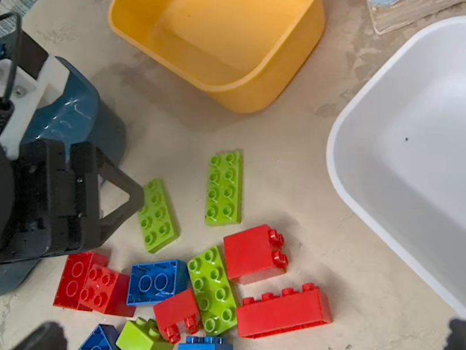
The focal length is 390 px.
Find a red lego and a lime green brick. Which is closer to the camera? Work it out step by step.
Red lego: at (268, 316), depth ≈ 28.8 cm
Lime green brick: at (213, 295), depth ≈ 33.2 cm
Comparison: 28.8 < 33.2
Closer: red lego
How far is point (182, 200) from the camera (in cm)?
39.7
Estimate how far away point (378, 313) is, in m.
0.288
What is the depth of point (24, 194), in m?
0.237
